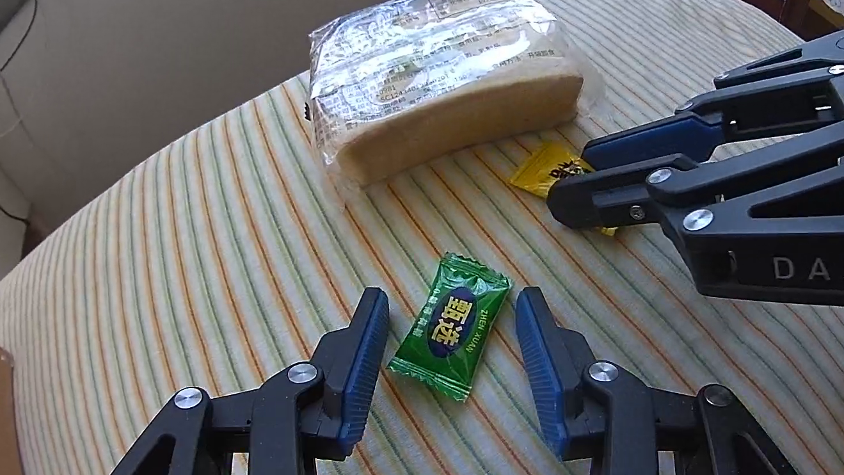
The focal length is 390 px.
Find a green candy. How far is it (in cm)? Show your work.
Pixel: (440, 351)
Opposite edges: (421, 309), (485, 339)
Span in the image = √((485 − 421)² + (339 − 309)²) = 71 px
True span ≈ 2.2 cm
Depth = focal length × true span / span in the image = 390 × 2.2 / 71 = 12.1 cm
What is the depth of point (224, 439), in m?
0.061
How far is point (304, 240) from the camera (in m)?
0.144
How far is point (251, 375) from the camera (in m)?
0.112
